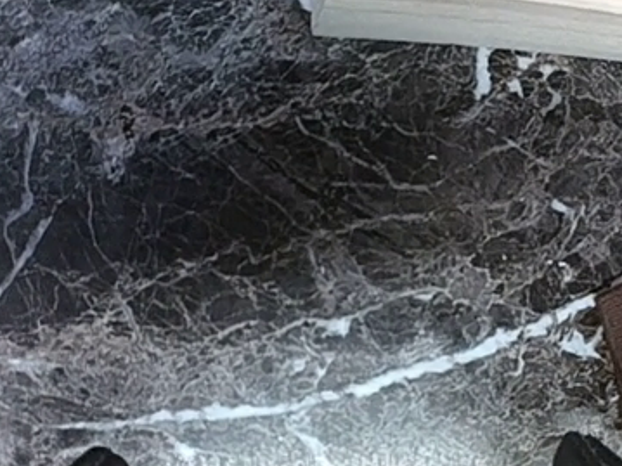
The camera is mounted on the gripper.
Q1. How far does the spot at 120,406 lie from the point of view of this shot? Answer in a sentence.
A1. The camera is 19.9 centimeters from the spot at 120,406.

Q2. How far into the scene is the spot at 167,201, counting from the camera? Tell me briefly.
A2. Roughly 19.8 centimeters from the viewpoint.

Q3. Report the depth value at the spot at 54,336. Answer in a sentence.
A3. The spot at 54,336 sits about 19.6 centimeters away.

